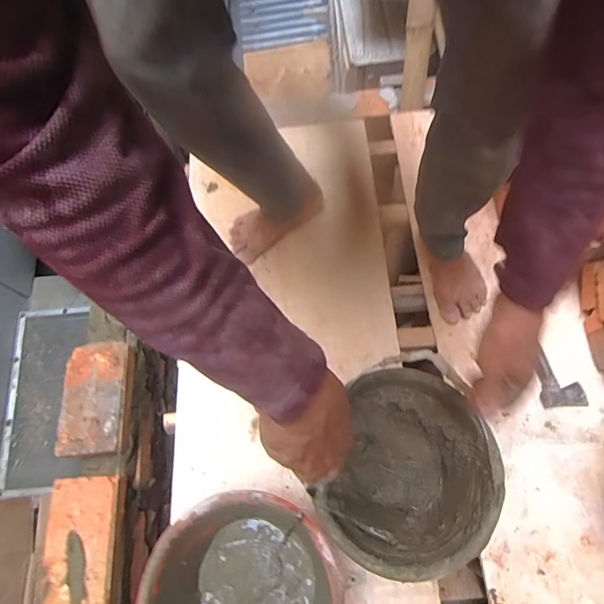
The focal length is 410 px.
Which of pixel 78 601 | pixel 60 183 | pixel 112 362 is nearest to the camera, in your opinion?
pixel 60 183

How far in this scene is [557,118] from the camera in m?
0.278

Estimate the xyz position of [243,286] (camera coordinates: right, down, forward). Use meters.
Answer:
(-0.039, -0.010, 0.275)

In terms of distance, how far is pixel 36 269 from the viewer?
85.38 inches

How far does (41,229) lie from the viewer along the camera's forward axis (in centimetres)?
20.1

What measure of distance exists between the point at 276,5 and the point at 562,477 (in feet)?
8.657

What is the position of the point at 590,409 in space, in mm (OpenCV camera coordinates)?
(495, 184, 698)

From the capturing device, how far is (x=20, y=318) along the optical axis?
79.25 inches

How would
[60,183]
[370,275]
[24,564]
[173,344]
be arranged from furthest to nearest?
[24,564], [370,275], [173,344], [60,183]

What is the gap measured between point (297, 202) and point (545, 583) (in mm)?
734

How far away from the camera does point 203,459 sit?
68.7 cm

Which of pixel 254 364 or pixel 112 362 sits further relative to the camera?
pixel 112 362

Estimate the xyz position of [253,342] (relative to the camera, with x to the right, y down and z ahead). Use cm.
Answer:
(-3.3, 2.7, 27.6)

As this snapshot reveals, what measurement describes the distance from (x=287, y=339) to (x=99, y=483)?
20.62 inches

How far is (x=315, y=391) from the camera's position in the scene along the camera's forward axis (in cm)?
30.7

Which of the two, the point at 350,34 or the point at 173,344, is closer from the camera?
the point at 173,344

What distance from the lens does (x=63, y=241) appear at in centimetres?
20.5

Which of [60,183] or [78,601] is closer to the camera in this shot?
[60,183]

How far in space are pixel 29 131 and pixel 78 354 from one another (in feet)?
2.028

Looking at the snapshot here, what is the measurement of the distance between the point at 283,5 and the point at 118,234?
269.9 cm

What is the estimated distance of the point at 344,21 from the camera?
1.434m

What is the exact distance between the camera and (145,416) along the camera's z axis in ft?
2.510

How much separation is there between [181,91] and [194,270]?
0.311 meters
